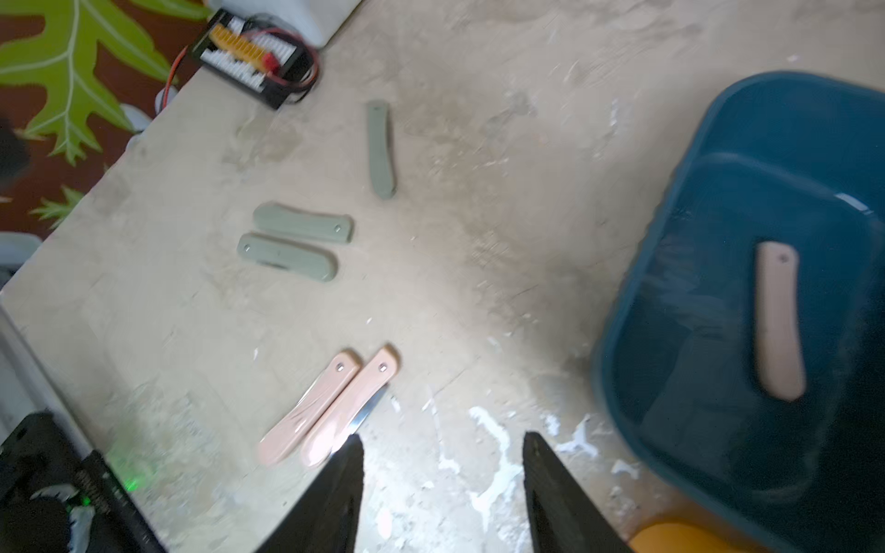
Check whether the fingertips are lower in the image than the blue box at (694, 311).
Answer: yes
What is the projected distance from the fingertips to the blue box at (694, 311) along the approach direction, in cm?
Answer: 12.8cm
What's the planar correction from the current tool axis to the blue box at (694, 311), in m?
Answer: right by 0.181m / down by 0.034m
